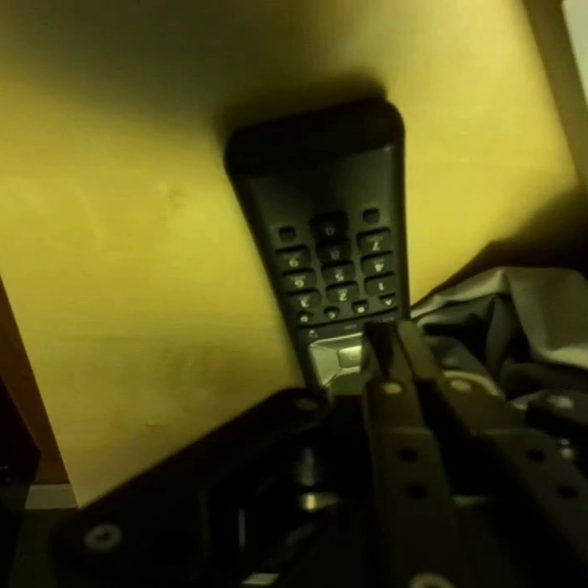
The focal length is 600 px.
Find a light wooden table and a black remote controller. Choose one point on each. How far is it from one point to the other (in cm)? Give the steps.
Light wooden table: pixel (106, 346), depth ~ 25.9 cm
Black remote controller: pixel (333, 198), depth ~ 17.5 cm
Gap in the image plane ~ 10.2 cm
Depth gap = 25.9 - 17.5 = 8.4 cm
Distance = sqrt(gap in the image plane**2 + depth gap**2) = sqrt(10.2**2 + 8.4**2) = 13.2 cm
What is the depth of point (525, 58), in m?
0.17
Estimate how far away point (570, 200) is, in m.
0.21
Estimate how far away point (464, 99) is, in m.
0.18
